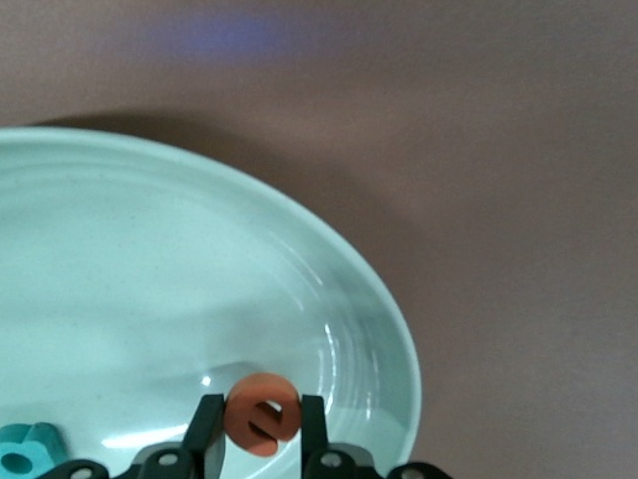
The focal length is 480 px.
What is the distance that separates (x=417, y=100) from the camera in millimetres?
138

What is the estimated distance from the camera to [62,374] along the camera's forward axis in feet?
0.519

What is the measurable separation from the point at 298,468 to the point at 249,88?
0.147 metres

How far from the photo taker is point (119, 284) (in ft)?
0.477

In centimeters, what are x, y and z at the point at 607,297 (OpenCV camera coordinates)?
(10.8, 2.2, 18.3)

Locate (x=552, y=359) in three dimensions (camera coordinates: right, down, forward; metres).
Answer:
(0.094, 0.048, 0.195)

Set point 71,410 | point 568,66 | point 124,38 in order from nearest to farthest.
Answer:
1. point 124,38
2. point 568,66
3. point 71,410

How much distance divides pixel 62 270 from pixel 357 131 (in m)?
0.097

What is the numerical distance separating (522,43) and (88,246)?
13.6 cm

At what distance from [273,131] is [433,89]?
4.7 centimetres

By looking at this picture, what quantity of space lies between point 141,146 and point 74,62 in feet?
0.107

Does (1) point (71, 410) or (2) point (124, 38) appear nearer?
(2) point (124, 38)

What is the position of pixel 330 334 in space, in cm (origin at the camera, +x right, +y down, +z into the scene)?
(0.4, 3.2, 16.0)

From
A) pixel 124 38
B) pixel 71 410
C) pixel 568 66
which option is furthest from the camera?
pixel 71 410

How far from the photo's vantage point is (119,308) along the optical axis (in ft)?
0.491

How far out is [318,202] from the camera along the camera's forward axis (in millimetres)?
148

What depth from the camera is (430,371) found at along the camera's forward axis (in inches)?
7.42

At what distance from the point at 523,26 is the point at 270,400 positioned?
13.1 centimetres

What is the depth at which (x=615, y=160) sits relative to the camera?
0.156 meters

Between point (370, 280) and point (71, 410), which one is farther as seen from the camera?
point (71, 410)

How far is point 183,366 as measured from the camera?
0.164 metres

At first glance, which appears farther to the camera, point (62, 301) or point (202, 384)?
point (202, 384)

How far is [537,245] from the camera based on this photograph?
168mm
